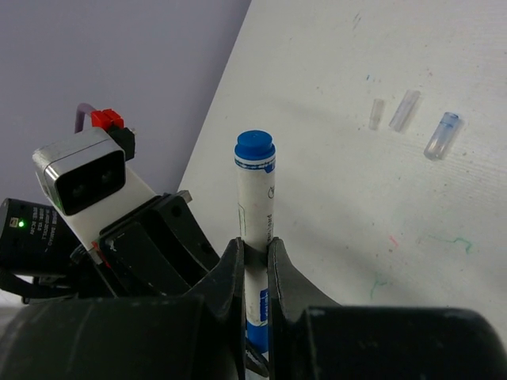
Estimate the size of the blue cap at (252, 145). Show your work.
True size ≈ 1.3 cm
Opposite edges: (236, 145), (273, 145)
Size in pixels = 273 − 236 = 37 px
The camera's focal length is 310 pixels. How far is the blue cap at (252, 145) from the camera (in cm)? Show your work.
Distance = focal length × true size ÷ size in pixels = 310 × 1.3 ÷ 37 = 10.9 cm
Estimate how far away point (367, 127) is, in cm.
35.6
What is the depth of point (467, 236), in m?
0.26
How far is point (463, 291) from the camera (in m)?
0.26
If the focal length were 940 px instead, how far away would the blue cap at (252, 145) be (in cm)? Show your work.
Distance = focal length × true size ÷ size in pixels = 940 × 1.3 ÷ 37 = 33.0 cm
